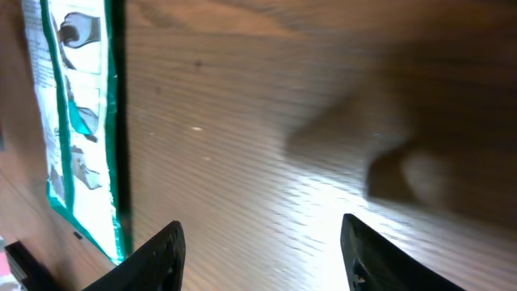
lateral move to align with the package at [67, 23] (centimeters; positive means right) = -11.7
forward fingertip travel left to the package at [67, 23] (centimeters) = 10.3
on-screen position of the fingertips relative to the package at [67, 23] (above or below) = below
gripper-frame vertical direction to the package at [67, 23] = up
